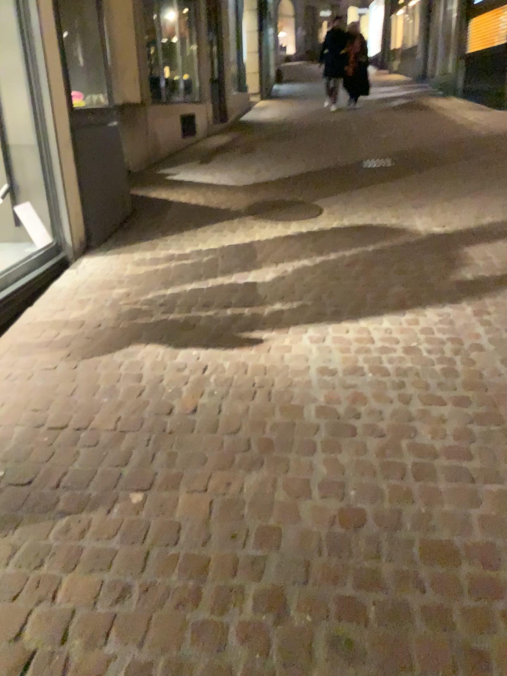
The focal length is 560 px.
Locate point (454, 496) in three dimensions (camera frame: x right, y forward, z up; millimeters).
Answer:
(658, 1838, -540)

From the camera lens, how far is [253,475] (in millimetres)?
1959

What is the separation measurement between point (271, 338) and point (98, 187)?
7.33 ft

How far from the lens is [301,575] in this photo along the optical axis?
5.19 feet

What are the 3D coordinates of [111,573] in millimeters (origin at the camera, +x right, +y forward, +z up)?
(-402, 1603, -689)

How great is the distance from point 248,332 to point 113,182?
2.30 metres

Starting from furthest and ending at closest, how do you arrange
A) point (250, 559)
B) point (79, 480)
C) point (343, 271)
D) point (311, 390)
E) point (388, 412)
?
1. point (343, 271)
2. point (311, 390)
3. point (388, 412)
4. point (79, 480)
5. point (250, 559)

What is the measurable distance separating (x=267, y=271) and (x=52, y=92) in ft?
5.90

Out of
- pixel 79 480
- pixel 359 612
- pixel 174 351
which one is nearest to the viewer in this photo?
pixel 359 612

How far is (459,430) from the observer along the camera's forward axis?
7.07ft

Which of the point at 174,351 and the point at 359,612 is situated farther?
the point at 174,351

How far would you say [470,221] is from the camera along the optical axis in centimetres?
448

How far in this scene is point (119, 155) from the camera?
4.66 m

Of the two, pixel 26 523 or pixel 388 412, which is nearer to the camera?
pixel 26 523

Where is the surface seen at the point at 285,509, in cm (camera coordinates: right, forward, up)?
(11, 181, -58)

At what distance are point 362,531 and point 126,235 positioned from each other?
3334 mm

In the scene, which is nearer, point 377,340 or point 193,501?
point 193,501

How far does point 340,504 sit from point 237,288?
6.20 ft

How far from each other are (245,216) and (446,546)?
11.9 feet

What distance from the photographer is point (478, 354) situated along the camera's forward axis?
2.67 metres

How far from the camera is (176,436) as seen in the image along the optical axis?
2.17 meters

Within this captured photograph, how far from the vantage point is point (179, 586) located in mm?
1558

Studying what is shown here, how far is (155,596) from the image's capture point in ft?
5.01
